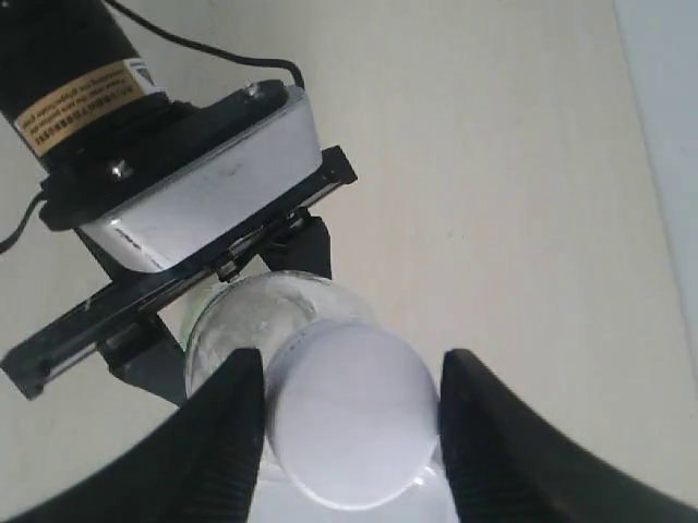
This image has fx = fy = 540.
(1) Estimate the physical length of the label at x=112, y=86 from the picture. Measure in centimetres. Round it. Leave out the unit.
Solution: 5
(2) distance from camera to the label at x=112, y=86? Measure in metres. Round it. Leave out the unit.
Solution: 0.20
